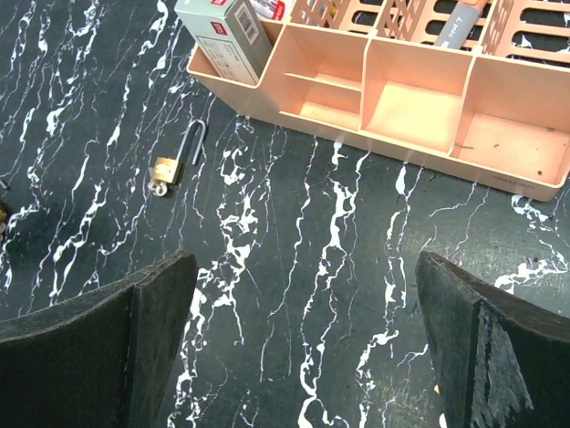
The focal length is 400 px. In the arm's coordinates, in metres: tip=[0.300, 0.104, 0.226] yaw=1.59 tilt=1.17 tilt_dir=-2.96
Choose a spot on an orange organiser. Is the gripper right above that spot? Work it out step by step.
Orange organiser: at (486, 127)
Where the gripper would land: (399, 293)
Gap right in the image ≈ 0.087 m
Gap up in the image ≈ 0.138 m
Image right, in the arm's axes = (cos(yaw), sin(yaw)) = (cos(1.59), sin(1.59)) = (-0.019, 1.000)
Image up, in the arm's axes = (-sin(yaw), cos(yaw)) = (-1.000, -0.019)
Move = gap right × image right + gap up × image up = 0.087 × (-0.019, 1.000) + 0.138 × (-1.000, -0.019) = (-0.140, 0.084) m
Target = tip + move = (0.300, 0.104) + (-0.140, 0.084) = (0.160, 0.188) m
Distance to move = √((-0.140)² + 0.084²) = 0.163 m
Lined up (within 0.02 m)? 0.163 ≥ 0.02, so no
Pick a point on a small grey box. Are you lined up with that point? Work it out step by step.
Small grey box: at (217, 15)
Where the gripper would land: (399, 293)
Gap right in the image ≈ -0.104 m
Gap up in the image ≈ 0.207 m
Image right, in the arm's axes = (cos(yaw), sin(yaw)) = (cos(1.59), sin(1.59)) = (-0.019, 1.000)
Image up, in the arm's axes = (-sin(yaw), cos(yaw)) = (-1.000, -0.019)
Move = gap right × image right + gap up × image up = -0.104 × (-0.019, 1.000) + 0.207 × (-1.000, -0.019) = (-0.205, -0.108) m
Target = tip + move = (0.300, 0.104) + (-0.205, -0.108) = (0.095, -0.004) m
Distance to move = √((-0.205)² + (-0.108)²) = 0.232 m
Lined up (within 0.02 m)? 0.232 ≥ 0.02, so no
